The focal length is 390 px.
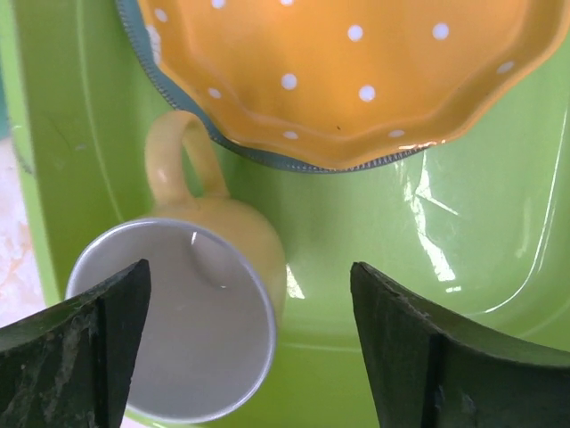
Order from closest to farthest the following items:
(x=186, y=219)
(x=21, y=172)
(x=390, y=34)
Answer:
(x=186, y=219)
(x=21, y=172)
(x=390, y=34)

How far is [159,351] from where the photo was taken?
0.161 m

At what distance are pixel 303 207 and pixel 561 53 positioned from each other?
151mm

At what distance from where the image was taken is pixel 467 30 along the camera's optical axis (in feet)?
0.573

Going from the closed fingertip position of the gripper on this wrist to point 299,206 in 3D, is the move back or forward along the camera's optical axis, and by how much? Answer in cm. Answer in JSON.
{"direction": "forward", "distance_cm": 7.9}

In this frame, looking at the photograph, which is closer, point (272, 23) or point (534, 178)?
point (272, 23)

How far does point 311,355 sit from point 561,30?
19.2 cm

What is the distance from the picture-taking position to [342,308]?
239 mm

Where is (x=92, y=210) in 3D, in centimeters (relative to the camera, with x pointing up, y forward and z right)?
(0.2, 18.8, -9.8)

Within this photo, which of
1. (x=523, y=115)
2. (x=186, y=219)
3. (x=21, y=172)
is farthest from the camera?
(x=523, y=115)

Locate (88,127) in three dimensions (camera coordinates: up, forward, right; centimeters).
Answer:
(4.4, 18.7, -9.9)

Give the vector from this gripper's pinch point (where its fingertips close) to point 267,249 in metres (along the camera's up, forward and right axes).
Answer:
(0.007, 0.012, 0.006)

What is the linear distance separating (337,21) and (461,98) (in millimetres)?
66

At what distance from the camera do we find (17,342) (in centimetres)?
6.9

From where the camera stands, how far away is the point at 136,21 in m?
0.193

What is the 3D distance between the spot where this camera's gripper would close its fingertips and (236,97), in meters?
0.088

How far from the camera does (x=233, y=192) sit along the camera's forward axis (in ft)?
0.752

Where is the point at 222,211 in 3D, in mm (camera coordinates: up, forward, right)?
(1, 153, -25)

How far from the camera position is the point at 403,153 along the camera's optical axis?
0.610 ft

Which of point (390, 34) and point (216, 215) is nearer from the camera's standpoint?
point (216, 215)

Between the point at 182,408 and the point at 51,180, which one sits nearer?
the point at 182,408

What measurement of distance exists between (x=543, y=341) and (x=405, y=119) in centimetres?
13.8

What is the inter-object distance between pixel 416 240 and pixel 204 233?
14.1 cm

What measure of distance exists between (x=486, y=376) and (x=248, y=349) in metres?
0.102

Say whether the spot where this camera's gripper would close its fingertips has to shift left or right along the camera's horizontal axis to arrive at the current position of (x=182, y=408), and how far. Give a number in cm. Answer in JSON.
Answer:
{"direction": "left", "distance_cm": 2.6}

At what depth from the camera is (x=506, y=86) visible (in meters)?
0.166

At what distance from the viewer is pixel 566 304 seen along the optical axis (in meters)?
0.208
